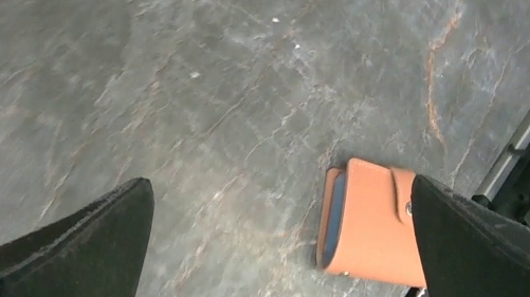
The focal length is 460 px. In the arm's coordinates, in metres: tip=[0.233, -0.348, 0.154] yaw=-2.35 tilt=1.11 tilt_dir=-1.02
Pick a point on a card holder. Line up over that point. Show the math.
Card holder: pixel (367, 249)
Going straight down, the gripper lands at: (181, 197)
Error right in the image ≈ 0.120 m
Error up in the image ≈ -0.035 m
Image right, in the arm's axes = (cos(yaw), sin(yaw)) = (cos(-2.35), sin(-2.35)) = (-0.703, -0.711)
Image up, in the arm's axes = (-sin(yaw), cos(yaw)) = (0.711, -0.703)
Move = error right · image right + error up · image up = 0.120 · (-0.703, -0.711) + (-0.035) · (0.711, -0.703) = (-0.109, -0.061) m
Target = tip + move = (0.233, -0.348) + (-0.109, -0.061) = (0.124, -0.409) m
Length of the move = √((-0.109)² + (-0.061)²) = 0.125 m
Lined up before the move (within 0.02 m)? 0.125 ≥ 0.02, so no
